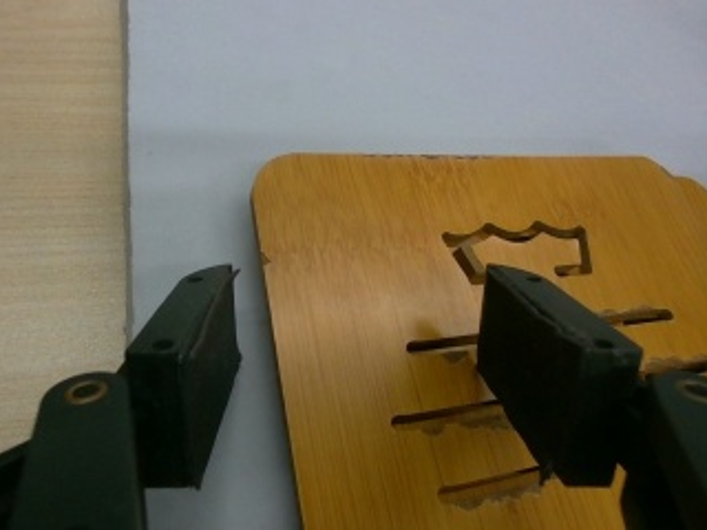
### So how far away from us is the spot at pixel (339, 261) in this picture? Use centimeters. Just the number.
10.5

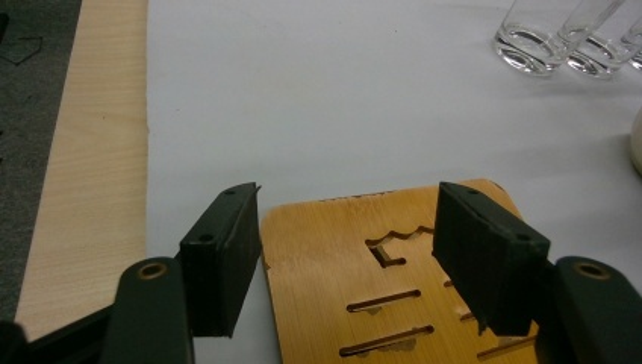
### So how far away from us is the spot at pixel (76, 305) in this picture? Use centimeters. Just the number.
14.8

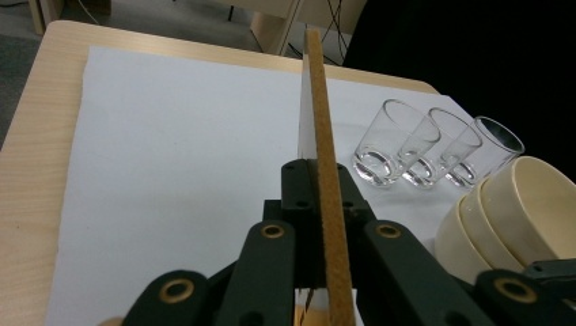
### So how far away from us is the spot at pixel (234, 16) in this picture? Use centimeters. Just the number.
229.1

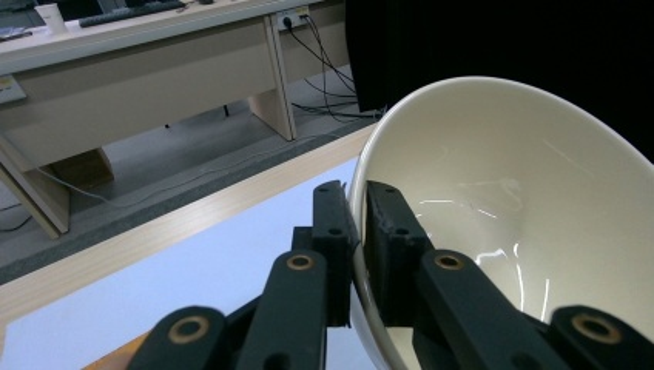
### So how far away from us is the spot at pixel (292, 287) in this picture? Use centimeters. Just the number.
6.1

